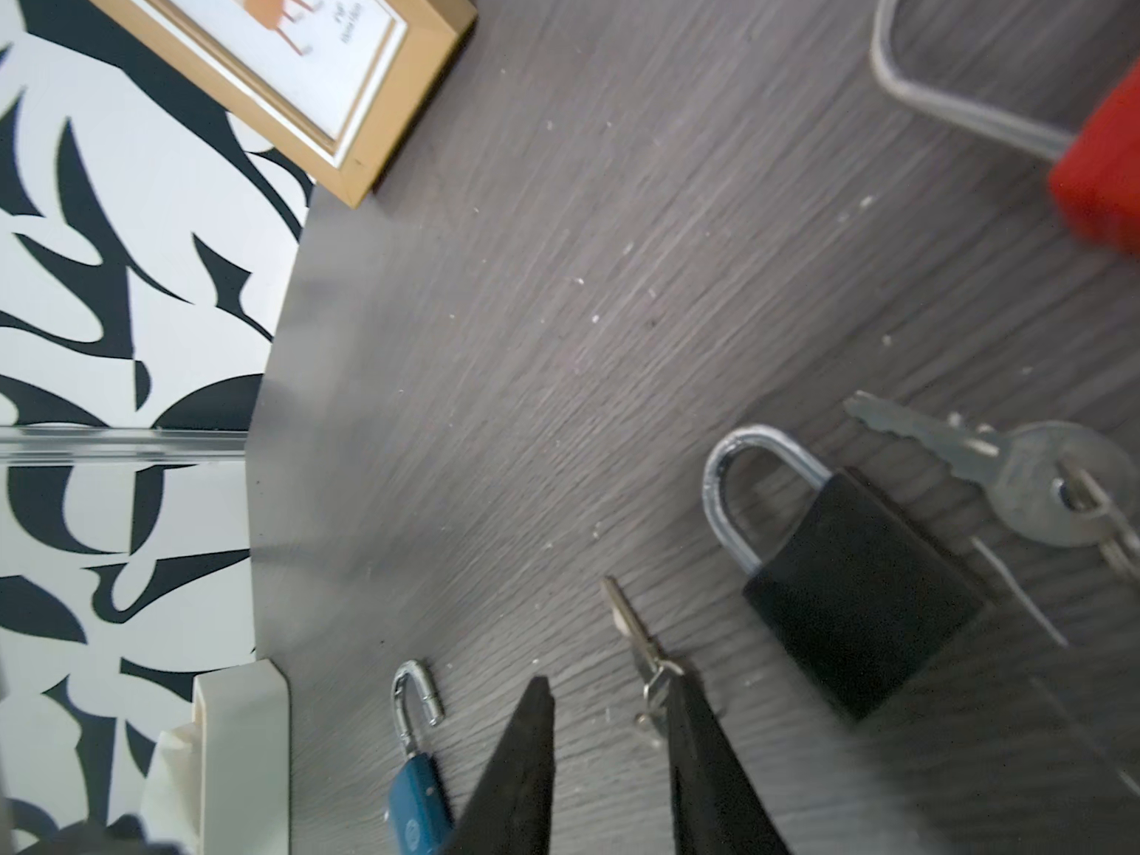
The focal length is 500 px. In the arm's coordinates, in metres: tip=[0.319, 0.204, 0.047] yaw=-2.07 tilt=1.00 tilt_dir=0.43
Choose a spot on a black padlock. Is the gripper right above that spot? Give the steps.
Black padlock: at (849, 583)
Going straight down, the gripper lands at: (716, 655)
Error right in the image: about 0.037 m
Error up in the image: about 0.025 m
Image right, in the arm's axes = (cos(yaw), sin(yaw)) = (cos(-2.07), sin(-2.07)) = (-0.479, -0.878)
Image up, in the arm's axes = (-sin(yaw), cos(yaw)) = (0.878, -0.479)
Move = error right * image right + error up * image up = 0.037 * (-0.479, -0.878) + 0.025 * (0.878, -0.479) = (0.004, -0.044) m
Goal = tip + move = (0.319, 0.204) + (0.004, -0.044) = (0.323, 0.160) m
Length of the move = sqrt(0.004^2 + (-0.044)^2) = 0.044 m
Lined up (within 0.02 m)? 0.044 >= 0.02, so no
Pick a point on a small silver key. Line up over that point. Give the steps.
Small silver key: at (639, 642)
Going straight down, the gripper lands at: (716, 655)
Error right in the image: about -0.022 m
Error up in the image: about -0.002 m
Image right, in the arm's axes = (cos(yaw), sin(yaw)) = (cos(-2.07), sin(-2.07)) = (-0.479, -0.878)
Image up, in the arm's axes = (-sin(yaw), cos(yaw)) = (0.878, -0.479)
Move = error right * image right + error up * image up = -0.022 * (-0.479, -0.878) + (-0.002) * (0.878, -0.479) = (0.009, 0.020) m
Goal = tip + move = (0.319, 0.204) + (0.009, 0.020) = (0.328, 0.224) m
Length of the move = sqrt(0.009^2 + 0.020^2) = 0.022 m
Lined up before the move (within 0.02 m)? 0.022 >= 0.02, so no
